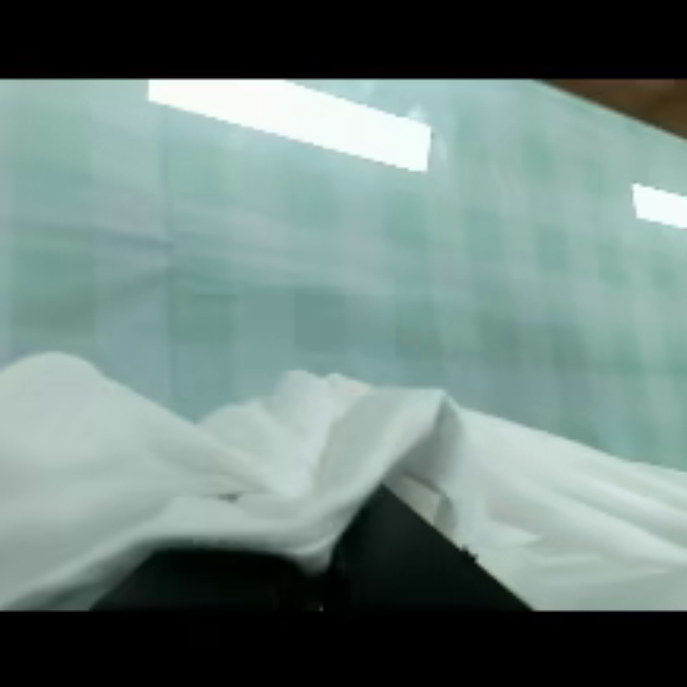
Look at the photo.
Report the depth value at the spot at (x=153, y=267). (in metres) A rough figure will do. 0.40 m
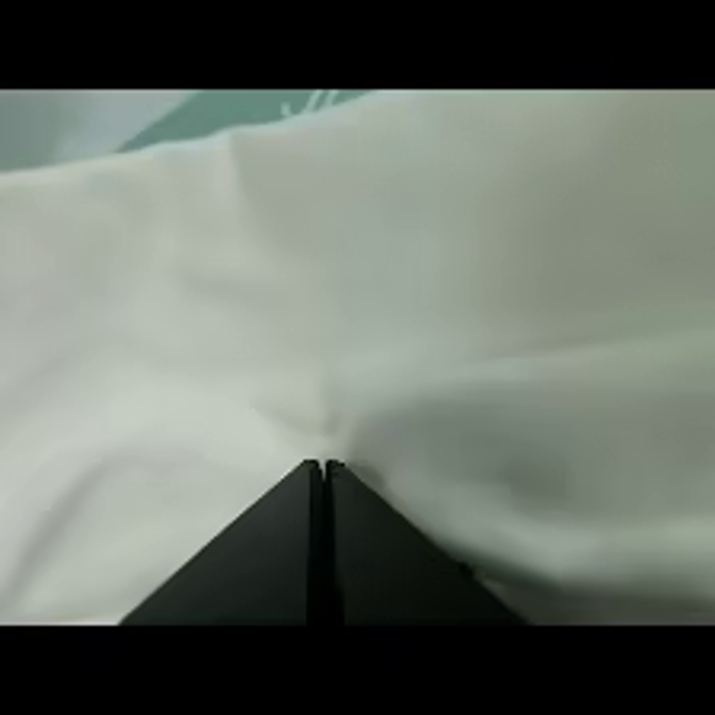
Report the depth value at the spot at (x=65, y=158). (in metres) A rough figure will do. 0.18 m
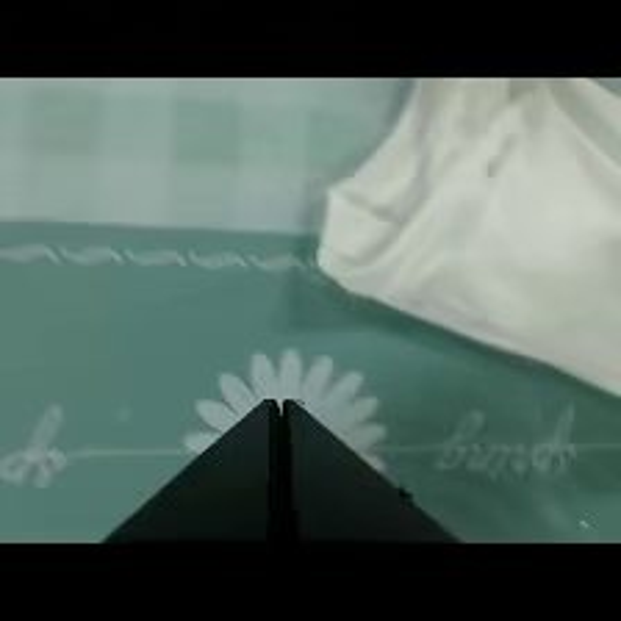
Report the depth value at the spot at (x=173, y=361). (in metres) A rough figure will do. 0.37 m
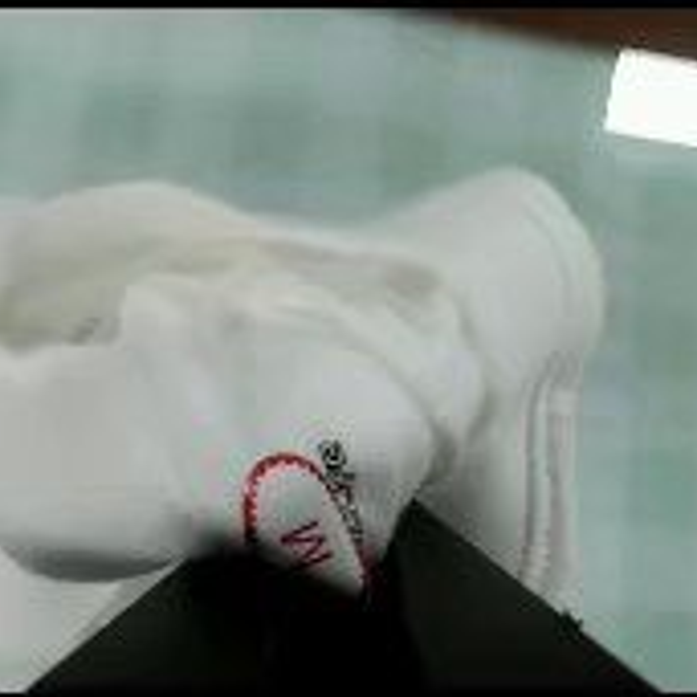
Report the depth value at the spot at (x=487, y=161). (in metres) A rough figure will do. 0.55 m
